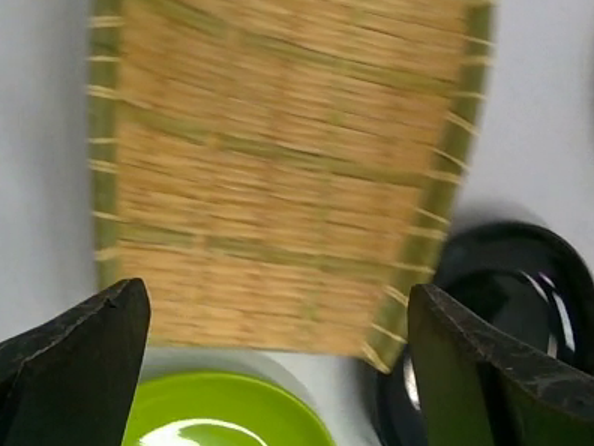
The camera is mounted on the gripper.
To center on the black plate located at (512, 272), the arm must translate right.
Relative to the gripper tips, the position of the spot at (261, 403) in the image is lower.
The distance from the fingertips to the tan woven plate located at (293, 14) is 14.6 cm.
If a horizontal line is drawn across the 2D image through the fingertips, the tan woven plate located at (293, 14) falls above it.
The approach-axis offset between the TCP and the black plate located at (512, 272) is 10.2 cm.
